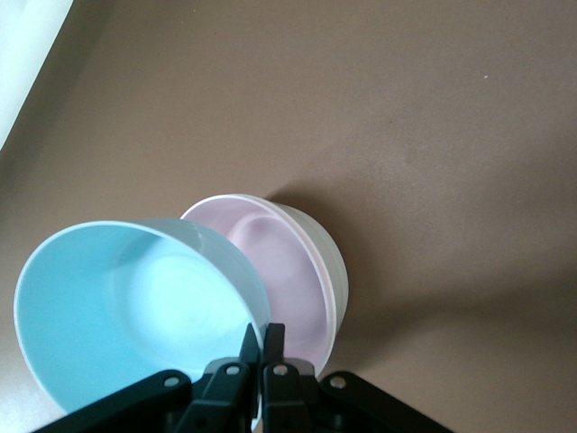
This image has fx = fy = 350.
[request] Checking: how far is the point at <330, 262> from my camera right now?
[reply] Roughly 19.4 centimeters from the viewpoint.
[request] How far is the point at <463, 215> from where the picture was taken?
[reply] About 18.0 centimeters.
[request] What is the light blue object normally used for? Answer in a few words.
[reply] Holding drinks
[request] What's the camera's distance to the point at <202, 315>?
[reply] The point at <202, 315> sits about 18.8 centimeters away.
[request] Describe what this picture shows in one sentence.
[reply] A black gripper is at the rim of a light blue cup, with a pale pink cup beside it on a plain brownish surface.
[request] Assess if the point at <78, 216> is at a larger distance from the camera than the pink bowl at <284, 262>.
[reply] Yes.
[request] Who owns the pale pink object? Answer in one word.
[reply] Unknown
